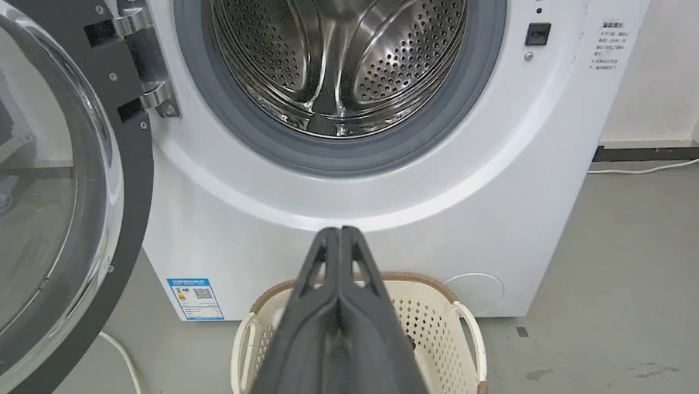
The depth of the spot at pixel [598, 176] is 1001 millimeters.
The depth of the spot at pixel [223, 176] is 491 millimeters.
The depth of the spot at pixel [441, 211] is 495 millimeters.
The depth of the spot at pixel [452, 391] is 496 millimeters.
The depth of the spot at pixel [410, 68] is 427 millimeters.
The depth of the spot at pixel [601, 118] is 416 millimeters.
